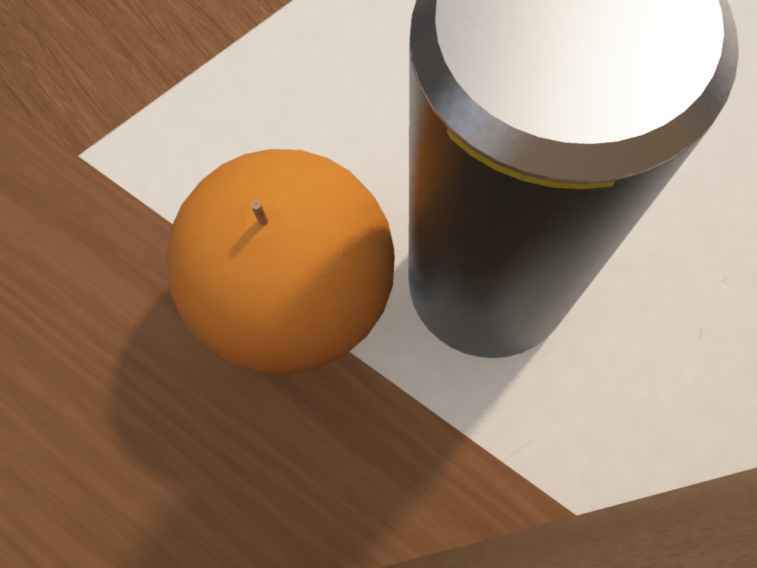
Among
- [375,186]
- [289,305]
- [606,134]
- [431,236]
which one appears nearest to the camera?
[606,134]

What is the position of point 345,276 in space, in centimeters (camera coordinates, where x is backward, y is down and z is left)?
(-18.8, -0.2, 0.9)

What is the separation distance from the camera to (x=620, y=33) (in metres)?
0.113

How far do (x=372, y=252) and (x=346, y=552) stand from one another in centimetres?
9.2

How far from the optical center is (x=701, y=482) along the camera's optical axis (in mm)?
215

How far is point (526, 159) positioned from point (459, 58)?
1.9cm

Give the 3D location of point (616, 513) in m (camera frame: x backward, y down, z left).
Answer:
(-0.177, 0.056, -0.058)

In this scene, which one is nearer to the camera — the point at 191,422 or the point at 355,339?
the point at 355,339

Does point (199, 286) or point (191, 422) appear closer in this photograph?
point (199, 286)

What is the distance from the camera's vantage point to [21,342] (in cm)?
24.0

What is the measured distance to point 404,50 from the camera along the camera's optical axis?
271mm

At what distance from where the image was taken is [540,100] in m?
0.110

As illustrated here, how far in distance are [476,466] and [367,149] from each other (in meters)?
0.116

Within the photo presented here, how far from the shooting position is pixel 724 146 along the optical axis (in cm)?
25.4

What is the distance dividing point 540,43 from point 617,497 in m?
0.154

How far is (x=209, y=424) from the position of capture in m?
0.230

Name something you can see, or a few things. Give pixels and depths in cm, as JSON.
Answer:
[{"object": "can", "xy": [545, 149], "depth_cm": 10.8}]

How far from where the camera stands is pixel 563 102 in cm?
10.9
